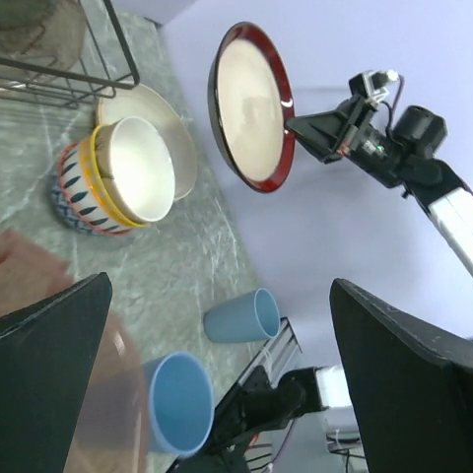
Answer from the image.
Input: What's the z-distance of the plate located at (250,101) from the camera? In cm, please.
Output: 49.1 cm
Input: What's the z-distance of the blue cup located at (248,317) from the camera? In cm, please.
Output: 57.1 cm
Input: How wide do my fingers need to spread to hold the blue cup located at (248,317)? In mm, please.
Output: 68 mm
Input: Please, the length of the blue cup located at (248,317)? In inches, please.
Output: 4.7 in
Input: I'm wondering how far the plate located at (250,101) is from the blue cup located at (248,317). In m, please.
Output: 0.303 m
